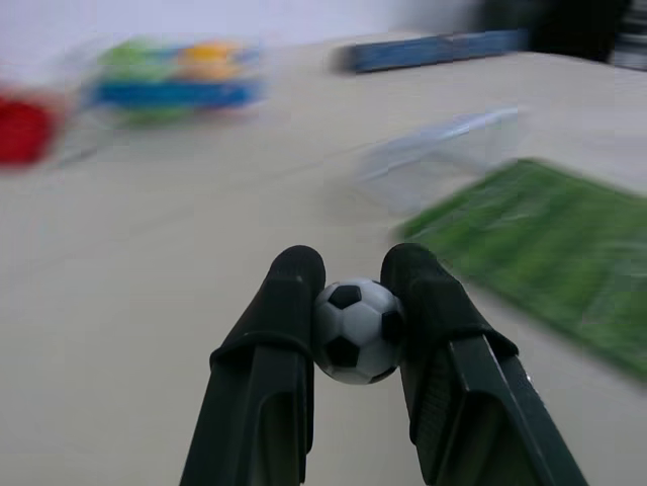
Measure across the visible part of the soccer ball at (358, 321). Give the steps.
Real span ≈ 2.1 cm
Edge pixels: (355, 384), (361, 279)
Span in pixels = √((361 - 355)² + (384 - 279)²) = 105 px
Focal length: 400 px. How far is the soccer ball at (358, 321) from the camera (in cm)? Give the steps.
Depth = focal length × real span / span in pixels = 400 × 2.1 / 105 = 8.0 cm
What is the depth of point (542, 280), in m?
0.234
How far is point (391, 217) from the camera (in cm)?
28.6
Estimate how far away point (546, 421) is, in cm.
5.5
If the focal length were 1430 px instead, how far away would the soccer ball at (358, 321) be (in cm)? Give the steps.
Depth = focal length × real span / span in pixels = 1430 × 2.1 / 105 = 28.6 cm
